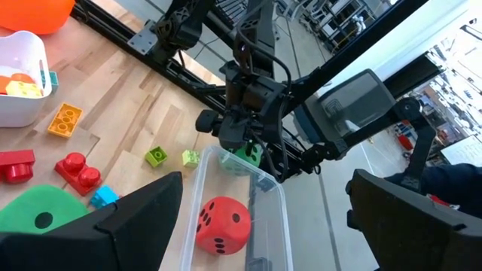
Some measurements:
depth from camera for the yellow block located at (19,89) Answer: That's 34.7 cm.
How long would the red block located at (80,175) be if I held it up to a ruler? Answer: It comes to about 6.0 cm.
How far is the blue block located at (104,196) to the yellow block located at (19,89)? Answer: Around 19.5 cm.
